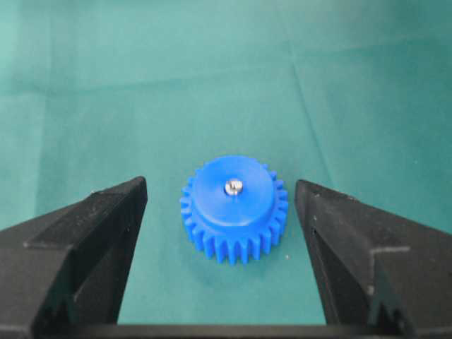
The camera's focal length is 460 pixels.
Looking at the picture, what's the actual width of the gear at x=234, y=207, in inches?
3.0 in.
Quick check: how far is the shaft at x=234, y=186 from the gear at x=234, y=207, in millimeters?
15 mm.
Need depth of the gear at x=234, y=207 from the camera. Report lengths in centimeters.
31.5 cm.
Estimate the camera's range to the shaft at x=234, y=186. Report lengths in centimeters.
32.1 cm.
